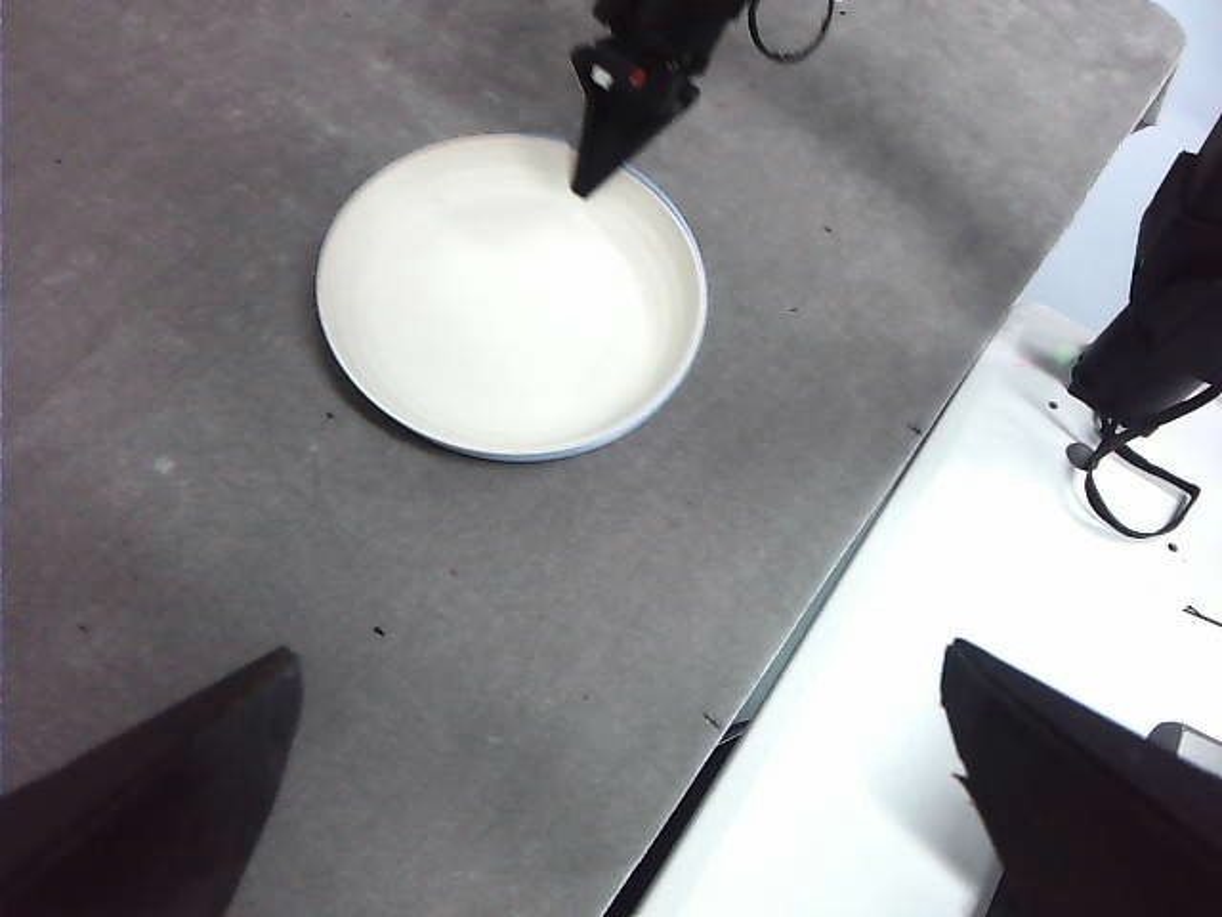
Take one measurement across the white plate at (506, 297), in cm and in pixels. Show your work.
Physical size ≈ 21.7 cm
Edges: (332, 219), (686, 374)
Size in the image = √((686 − 332)² + (374 − 219)²) = 386 px
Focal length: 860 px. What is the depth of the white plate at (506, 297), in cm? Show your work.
Depth = focal length × physical size ÷ size in the image = 860 × 21.7 ÷ 386 = 48.3 cm
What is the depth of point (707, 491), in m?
0.468
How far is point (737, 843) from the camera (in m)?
0.377
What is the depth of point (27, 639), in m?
0.372
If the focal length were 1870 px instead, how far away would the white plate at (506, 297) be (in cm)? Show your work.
Depth = focal length × physical size ÷ size in the image = 1870 × 21.7 ÷ 386 = 105.1 cm
